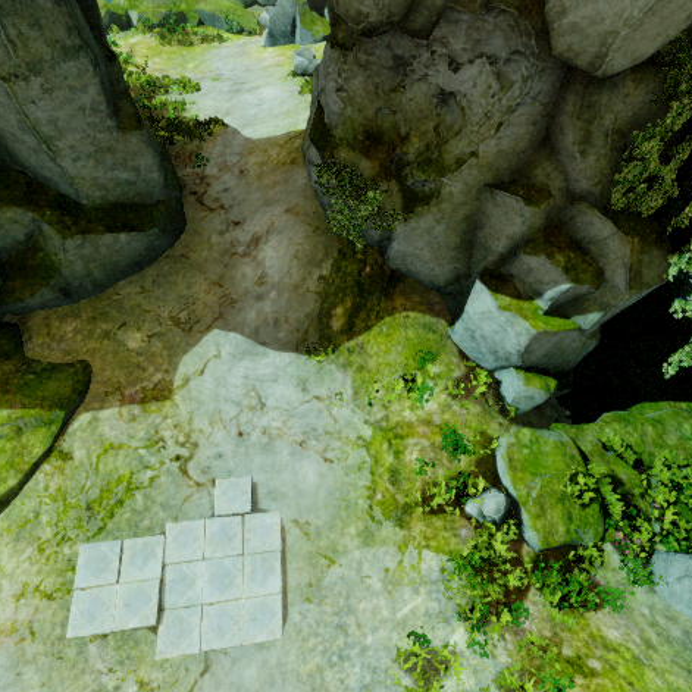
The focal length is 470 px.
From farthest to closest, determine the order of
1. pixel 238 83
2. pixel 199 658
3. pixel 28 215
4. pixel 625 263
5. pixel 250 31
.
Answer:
pixel 250 31 → pixel 238 83 → pixel 28 215 → pixel 199 658 → pixel 625 263

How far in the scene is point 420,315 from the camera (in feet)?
38.3

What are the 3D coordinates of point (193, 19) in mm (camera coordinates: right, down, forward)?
(-8001, -17220, 23804)

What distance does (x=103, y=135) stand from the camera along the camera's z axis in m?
10.8

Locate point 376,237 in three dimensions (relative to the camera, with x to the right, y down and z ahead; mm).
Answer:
(762, -2628, 11010)

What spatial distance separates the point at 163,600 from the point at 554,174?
461 inches

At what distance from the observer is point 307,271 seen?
12.2 metres

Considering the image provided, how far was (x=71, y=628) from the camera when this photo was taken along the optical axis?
31.9 ft

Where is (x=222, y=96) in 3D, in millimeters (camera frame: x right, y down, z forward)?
(-4497, -9216, 16794)

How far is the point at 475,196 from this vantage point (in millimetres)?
9819

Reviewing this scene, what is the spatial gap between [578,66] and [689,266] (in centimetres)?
429

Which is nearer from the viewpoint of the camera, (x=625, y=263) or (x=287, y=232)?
(x=625, y=263)

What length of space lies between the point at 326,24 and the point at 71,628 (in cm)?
2279

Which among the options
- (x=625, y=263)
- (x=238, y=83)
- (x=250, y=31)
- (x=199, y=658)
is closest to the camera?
(x=625, y=263)

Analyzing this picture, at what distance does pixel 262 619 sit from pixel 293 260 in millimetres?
8021

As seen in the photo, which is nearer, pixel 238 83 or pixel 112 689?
pixel 112 689

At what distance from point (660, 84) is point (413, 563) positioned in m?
10.8

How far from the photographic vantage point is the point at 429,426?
1157cm

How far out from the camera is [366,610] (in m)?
10.5

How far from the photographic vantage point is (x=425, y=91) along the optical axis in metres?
9.28

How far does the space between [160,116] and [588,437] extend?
16.8m

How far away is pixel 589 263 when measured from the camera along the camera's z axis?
955 centimetres

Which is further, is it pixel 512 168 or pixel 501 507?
pixel 501 507
